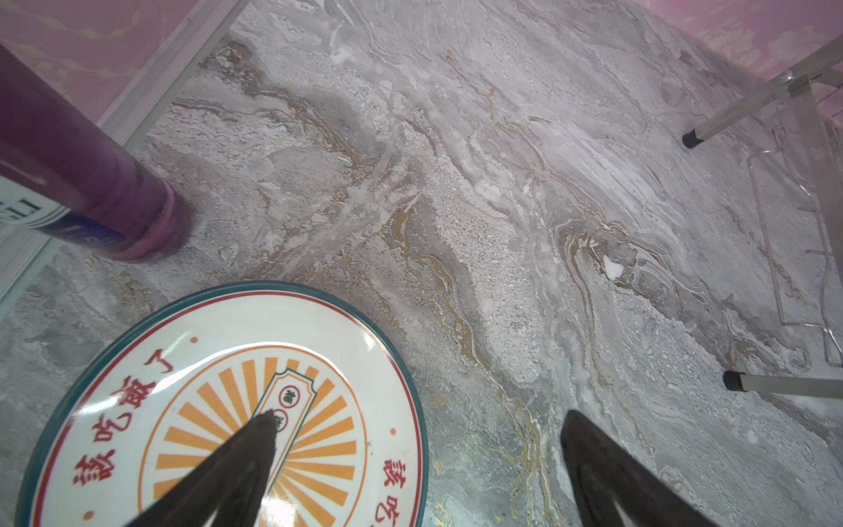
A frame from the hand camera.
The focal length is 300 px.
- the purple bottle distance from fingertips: 6.7 inches
